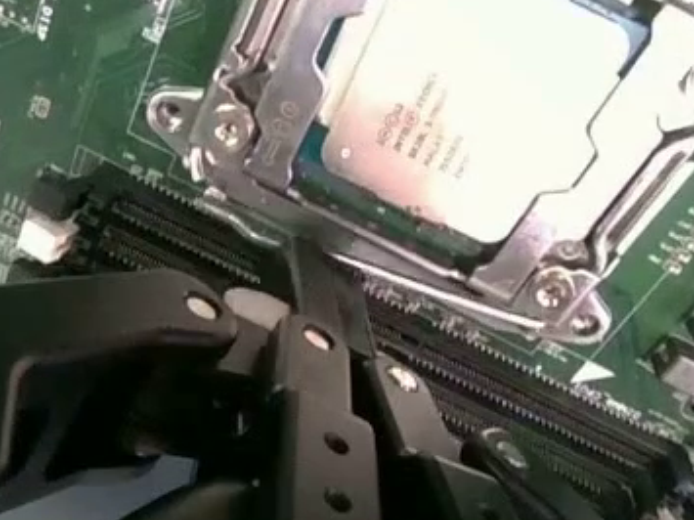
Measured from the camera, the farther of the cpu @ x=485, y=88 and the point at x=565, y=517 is the cpu @ x=485, y=88.
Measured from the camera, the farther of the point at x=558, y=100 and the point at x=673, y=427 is the point at x=673, y=427.
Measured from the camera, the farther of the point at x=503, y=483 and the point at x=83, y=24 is the point at x=83, y=24.
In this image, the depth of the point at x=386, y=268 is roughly 6in.
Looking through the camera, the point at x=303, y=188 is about 6in away.
